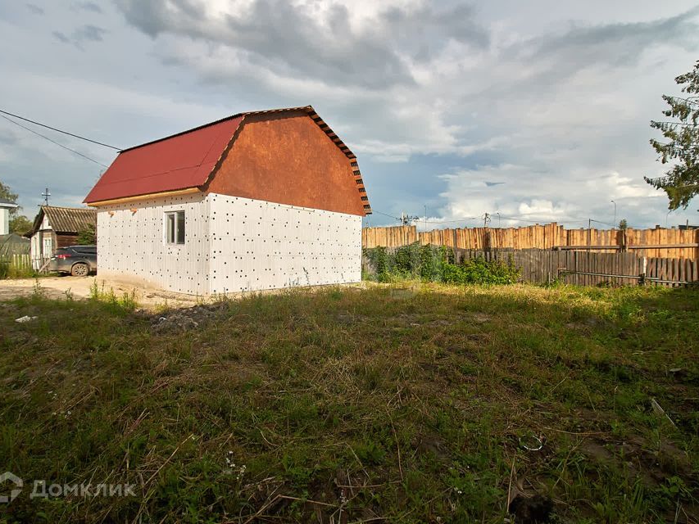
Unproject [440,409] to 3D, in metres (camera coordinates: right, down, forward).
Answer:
(0.93, 1.50, 3.55)

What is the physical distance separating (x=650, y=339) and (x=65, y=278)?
21181mm

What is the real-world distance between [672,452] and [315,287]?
1208cm

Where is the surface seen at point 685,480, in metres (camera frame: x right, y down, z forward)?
(2.52, 1.64, 2.57)

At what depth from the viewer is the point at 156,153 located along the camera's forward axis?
595 inches

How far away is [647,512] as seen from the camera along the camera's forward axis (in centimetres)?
233

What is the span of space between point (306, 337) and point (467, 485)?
3.92 meters

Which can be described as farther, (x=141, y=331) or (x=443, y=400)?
(x=141, y=331)

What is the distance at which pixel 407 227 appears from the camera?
17419 millimetres

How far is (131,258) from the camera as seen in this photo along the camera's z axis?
14365mm

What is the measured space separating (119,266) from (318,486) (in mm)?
15570

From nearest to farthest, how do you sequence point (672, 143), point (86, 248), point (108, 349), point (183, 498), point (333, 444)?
1. point (183, 498)
2. point (333, 444)
3. point (108, 349)
4. point (672, 143)
5. point (86, 248)

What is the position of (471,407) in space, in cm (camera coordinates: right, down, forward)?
(129, 154, 368)

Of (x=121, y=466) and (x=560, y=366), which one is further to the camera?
(x=560, y=366)

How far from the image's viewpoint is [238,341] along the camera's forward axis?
5.74m

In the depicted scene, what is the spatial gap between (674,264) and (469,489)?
14971 millimetres

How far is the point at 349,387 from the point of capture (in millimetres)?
4060

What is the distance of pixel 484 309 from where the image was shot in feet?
28.6

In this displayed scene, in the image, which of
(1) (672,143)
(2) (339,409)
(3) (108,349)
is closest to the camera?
(2) (339,409)

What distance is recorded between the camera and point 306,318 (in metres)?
7.41

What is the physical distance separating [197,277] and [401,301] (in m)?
6.73

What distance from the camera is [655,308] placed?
890cm

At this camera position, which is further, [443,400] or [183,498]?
[443,400]
